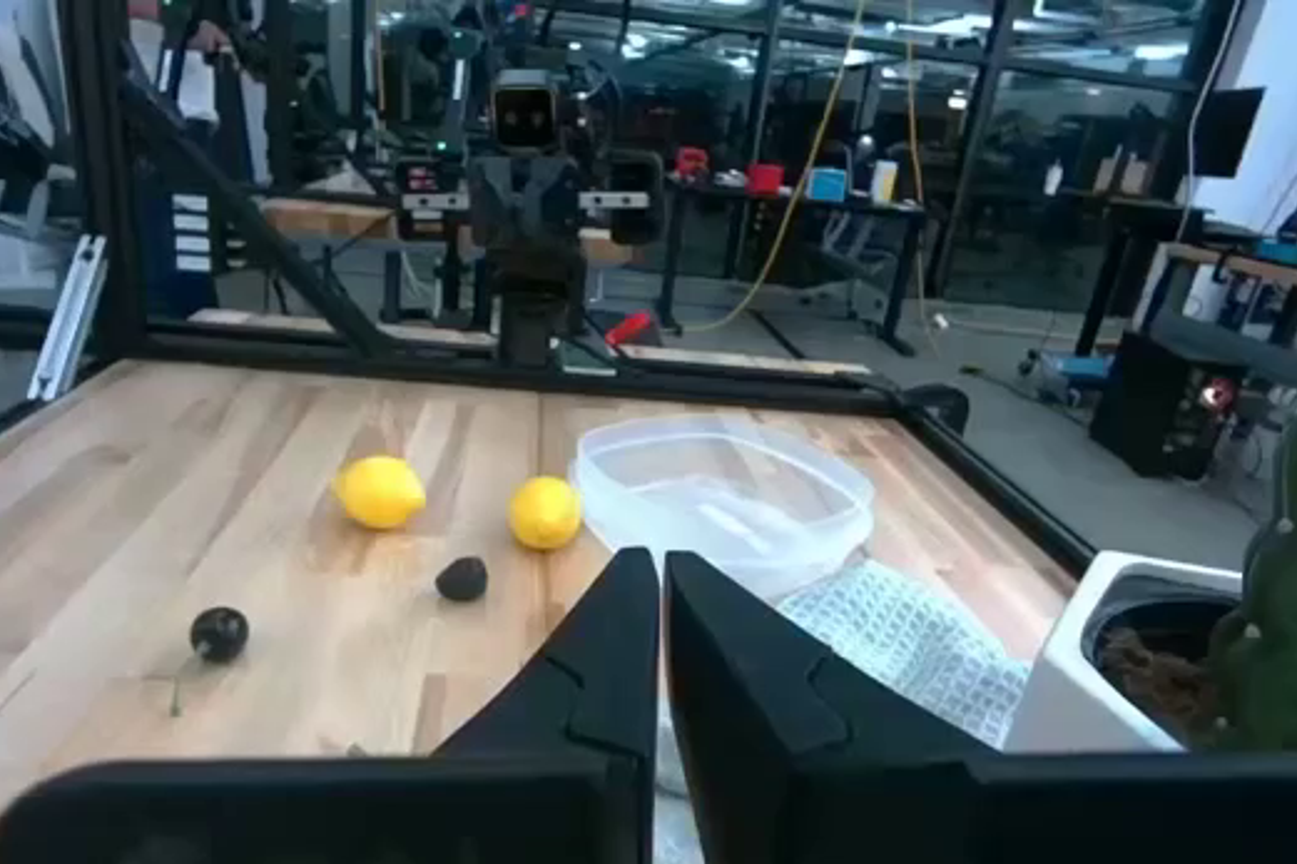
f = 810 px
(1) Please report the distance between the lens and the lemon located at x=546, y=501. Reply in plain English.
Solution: 470 mm from the camera.
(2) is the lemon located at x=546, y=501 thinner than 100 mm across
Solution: Yep
